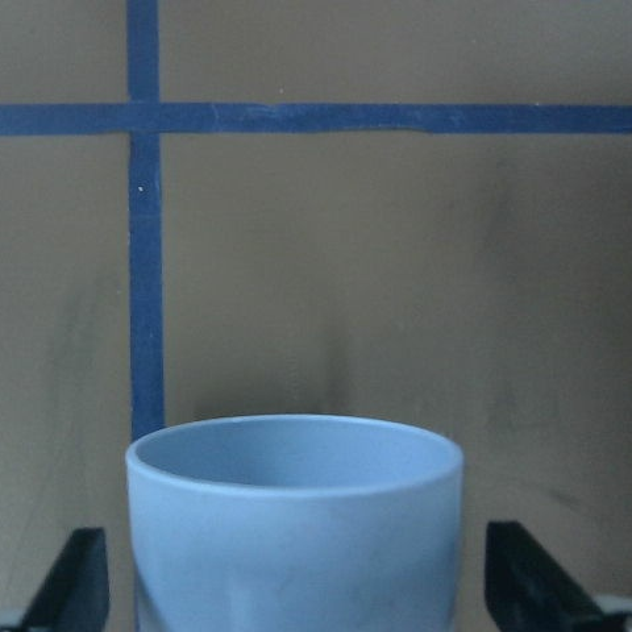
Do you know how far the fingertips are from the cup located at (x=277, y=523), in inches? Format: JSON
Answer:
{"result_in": 2.1}
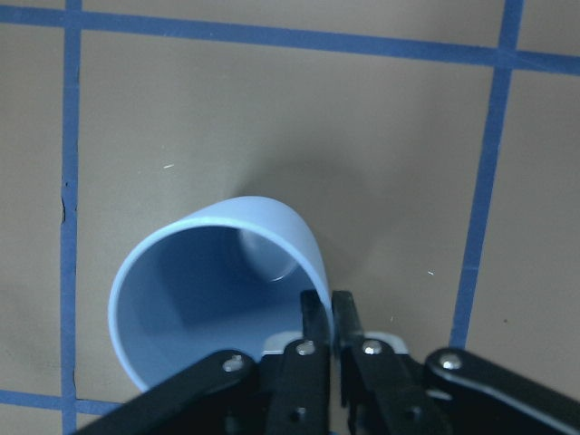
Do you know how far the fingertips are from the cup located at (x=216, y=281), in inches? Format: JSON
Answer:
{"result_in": 3.2}
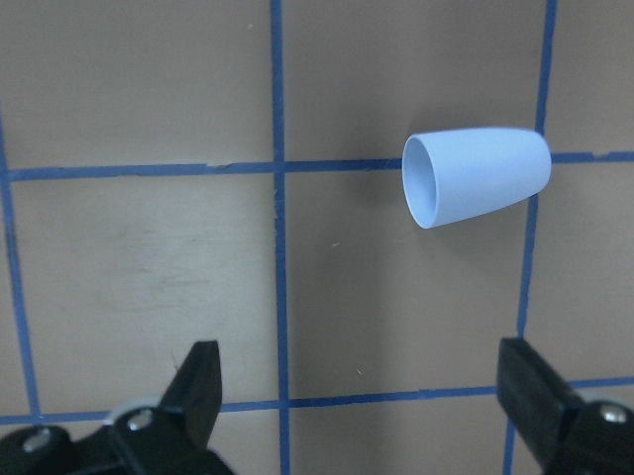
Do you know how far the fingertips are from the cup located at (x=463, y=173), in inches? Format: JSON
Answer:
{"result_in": 9.1}
